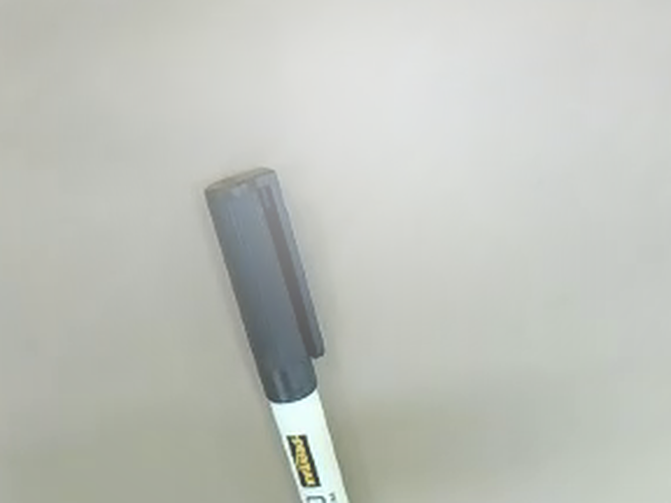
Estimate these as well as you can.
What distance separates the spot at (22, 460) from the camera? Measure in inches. 7.6 inches
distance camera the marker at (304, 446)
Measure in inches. 7.5 inches
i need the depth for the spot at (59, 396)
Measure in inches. 7.5 inches
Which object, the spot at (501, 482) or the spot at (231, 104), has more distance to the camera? The spot at (501, 482)
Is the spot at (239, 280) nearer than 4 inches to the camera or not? No
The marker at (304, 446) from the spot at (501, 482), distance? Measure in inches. 2.2 inches
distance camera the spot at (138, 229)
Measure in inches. 7.2 inches
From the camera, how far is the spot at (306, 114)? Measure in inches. 7.1 inches
